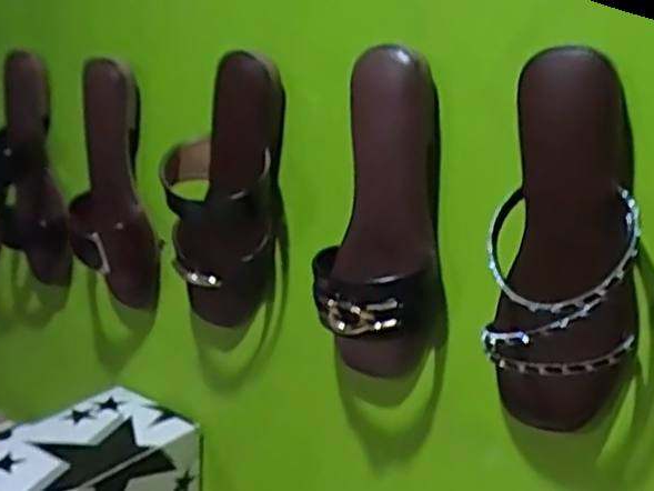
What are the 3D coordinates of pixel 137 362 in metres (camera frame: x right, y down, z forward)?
(-0.202, 0.125, 0.819)

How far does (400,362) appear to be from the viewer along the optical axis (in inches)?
23.07

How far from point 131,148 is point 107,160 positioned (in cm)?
2.6

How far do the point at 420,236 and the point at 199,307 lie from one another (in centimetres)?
24.8

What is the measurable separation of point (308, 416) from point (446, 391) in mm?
178

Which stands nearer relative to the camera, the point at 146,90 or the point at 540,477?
the point at 540,477

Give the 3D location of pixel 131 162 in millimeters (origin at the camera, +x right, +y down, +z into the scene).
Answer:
(-184, -78, 724)

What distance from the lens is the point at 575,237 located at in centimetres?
47.9

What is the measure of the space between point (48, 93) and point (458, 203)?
1.552ft

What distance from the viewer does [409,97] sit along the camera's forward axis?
20.84 inches

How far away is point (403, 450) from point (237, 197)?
24.7 cm

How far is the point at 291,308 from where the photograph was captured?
2.184ft

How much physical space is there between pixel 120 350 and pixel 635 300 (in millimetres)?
578

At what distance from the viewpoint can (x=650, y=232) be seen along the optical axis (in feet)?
1.55

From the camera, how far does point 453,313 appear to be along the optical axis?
55.7 cm

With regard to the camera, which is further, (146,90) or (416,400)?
(146,90)

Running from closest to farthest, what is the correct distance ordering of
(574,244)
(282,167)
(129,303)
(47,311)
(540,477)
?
(574,244), (540,477), (282,167), (129,303), (47,311)

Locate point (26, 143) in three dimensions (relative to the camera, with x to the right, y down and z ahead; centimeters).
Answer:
(-30.6, -10.3, 78.6)

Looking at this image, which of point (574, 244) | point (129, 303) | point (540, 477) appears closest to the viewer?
point (574, 244)

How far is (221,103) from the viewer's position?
23.96 inches

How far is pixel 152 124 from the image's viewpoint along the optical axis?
0.73 metres

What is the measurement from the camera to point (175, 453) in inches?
28.76

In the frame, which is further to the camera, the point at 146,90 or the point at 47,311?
the point at 47,311
